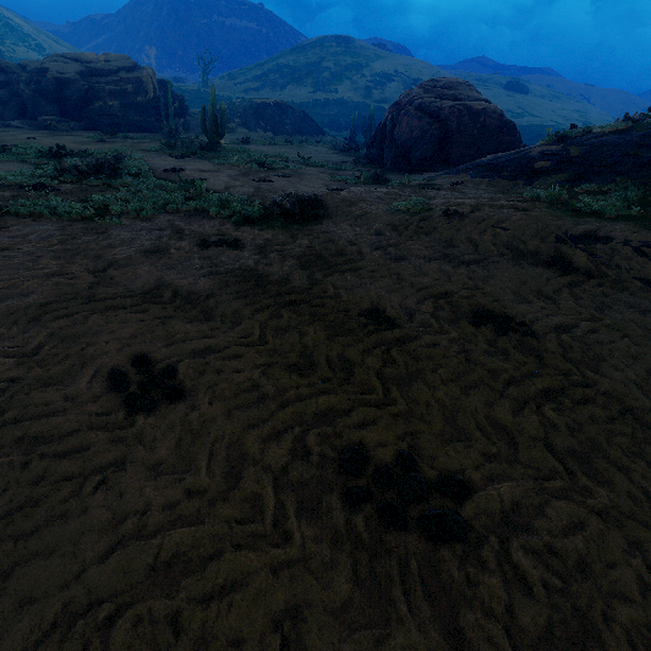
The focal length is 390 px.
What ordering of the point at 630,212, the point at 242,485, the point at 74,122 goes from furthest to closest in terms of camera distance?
the point at 74,122 → the point at 630,212 → the point at 242,485

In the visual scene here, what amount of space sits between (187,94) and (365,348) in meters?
70.3

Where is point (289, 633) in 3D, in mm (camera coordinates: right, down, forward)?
(-160, 1369, 1855)

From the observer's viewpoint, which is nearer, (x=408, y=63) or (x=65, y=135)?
(x=65, y=135)

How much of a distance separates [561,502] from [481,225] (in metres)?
5.52

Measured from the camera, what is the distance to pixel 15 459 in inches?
99.4

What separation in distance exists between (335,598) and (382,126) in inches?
921

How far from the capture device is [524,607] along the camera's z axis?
78.7 inches

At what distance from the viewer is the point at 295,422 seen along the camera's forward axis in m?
3.00

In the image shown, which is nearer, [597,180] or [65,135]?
[597,180]

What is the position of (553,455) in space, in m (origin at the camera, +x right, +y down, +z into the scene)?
(1.66, 0.93, 2.88)

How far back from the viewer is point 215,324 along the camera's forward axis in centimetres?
415

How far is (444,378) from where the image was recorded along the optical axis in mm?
3564

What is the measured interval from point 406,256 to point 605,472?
13.8 ft

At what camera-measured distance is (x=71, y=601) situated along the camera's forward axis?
1900mm

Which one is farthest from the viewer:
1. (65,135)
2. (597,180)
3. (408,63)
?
(408,63)

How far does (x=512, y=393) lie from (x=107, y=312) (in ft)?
13.6

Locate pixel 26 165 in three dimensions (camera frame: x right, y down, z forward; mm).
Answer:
(-9068, -4877, 11744)

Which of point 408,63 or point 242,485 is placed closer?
point 242,485

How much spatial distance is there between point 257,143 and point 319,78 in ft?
166

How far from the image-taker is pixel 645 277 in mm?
5452

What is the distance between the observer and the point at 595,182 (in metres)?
9.18

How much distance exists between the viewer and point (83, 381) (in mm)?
3208
